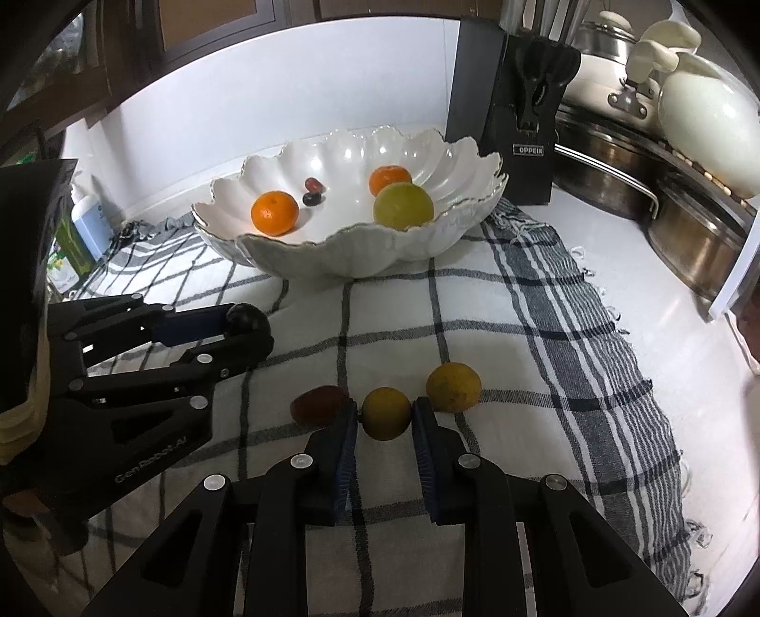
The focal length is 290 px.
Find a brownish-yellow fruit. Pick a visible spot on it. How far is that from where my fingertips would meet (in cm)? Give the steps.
Where the fingertips would meet: at (387, 407), depth ~ 12.9 cm
Brownish-yellow fruit: at (452, 386), depth ~ 13.5 cm
Ahead = object depth - fingertip depth = 13.5 - 12.9 = 0.6 cm
Right of the fingertips ~ 3.1 cm
Down from the fingertips ~ -0.8 cm
Distance = sqrt(ahead**2 + right**2 + down**2) = sqrt(0.6**2 + 3.1**2 + (-0.8)**2) = 3.3 cm
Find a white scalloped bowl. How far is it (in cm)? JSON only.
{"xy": [336, 238], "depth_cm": 14.1}
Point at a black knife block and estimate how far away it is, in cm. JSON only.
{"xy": [505, 97], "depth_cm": 20.1}
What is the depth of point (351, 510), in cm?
11.5
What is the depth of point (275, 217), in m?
0.241
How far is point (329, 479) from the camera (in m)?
0.073
